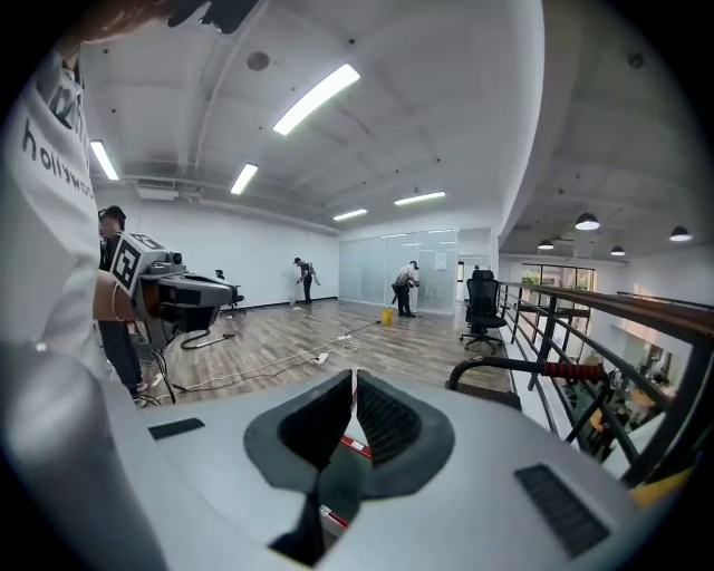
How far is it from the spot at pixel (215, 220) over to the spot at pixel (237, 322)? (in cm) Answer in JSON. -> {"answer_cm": 279.3}
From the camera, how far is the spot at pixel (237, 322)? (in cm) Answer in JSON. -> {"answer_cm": 314.9}
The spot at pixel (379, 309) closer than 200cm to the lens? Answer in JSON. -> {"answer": false}
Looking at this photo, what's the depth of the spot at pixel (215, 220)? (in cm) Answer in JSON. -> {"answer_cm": 350.5}
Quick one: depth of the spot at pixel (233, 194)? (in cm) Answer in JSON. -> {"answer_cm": 338.4}
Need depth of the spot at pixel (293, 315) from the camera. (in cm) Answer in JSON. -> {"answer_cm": 408.1}
